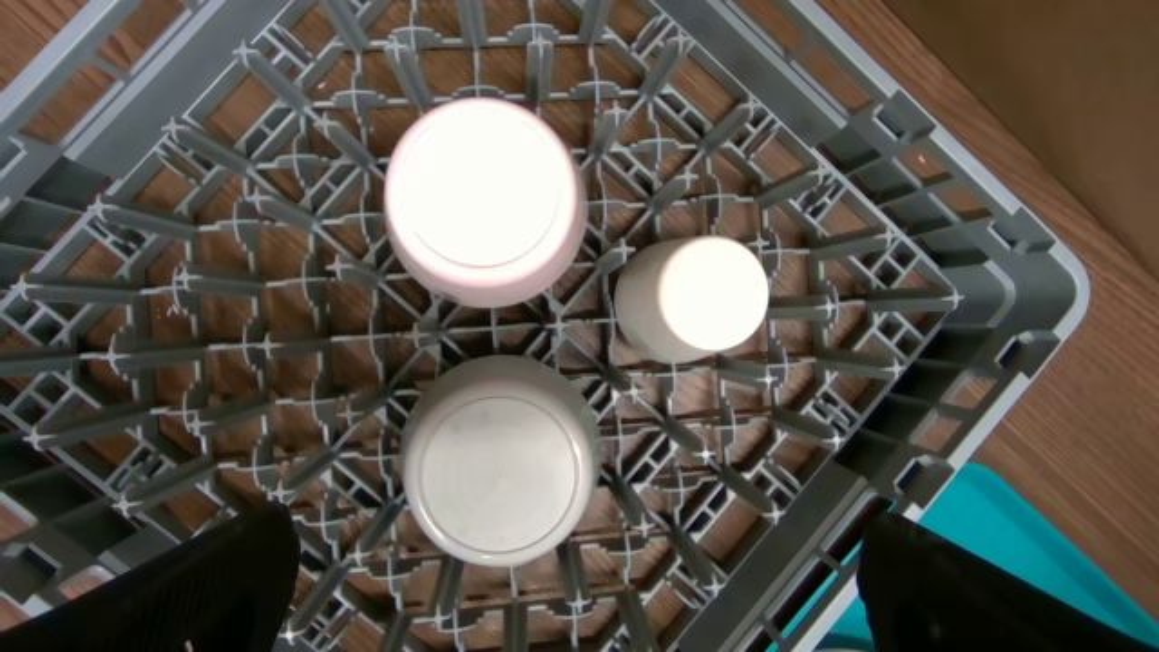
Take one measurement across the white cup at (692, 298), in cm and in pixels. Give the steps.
Physical size ≈ 5.9 cm
Endpoints: (673, 241), (711, 354)
Size in pixels = √((711 − 673)² + (354 − 241)²) = 119 px
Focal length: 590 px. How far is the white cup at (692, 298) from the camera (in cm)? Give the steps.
Depth = focal length × physical size / size in pixels = 590 × 5.9 / 119 = 29.3 cm
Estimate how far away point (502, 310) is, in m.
0.382
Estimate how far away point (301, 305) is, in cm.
37.2
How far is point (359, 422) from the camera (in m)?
0.372
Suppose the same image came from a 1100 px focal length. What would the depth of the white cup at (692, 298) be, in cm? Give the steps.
Depth = focal length × physical size / size in pixels = 1100 × 5.9 / 119 = 54.5 cm
